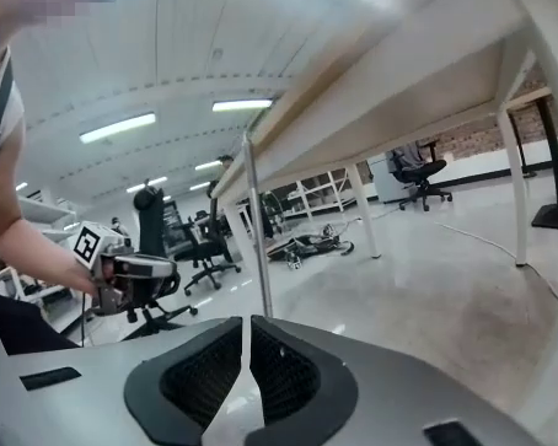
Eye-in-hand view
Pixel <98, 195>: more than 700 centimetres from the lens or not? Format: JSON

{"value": false}

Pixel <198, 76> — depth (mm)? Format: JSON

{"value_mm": 2236}

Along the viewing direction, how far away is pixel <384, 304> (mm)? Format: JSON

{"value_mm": 814}

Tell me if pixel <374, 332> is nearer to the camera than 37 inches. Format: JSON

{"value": true}

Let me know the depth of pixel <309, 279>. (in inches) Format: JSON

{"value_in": 53.0}

